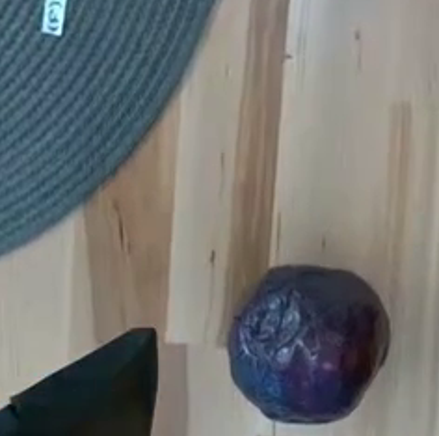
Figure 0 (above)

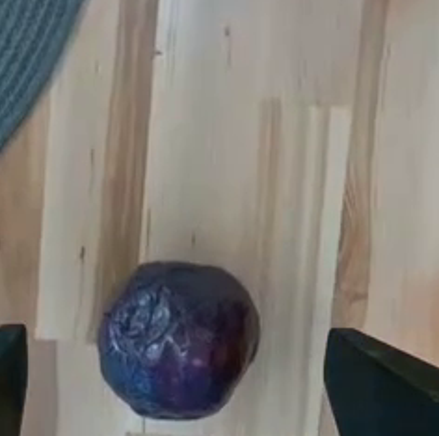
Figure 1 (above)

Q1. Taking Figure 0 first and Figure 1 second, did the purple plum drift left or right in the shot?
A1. left

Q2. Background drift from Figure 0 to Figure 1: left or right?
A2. left

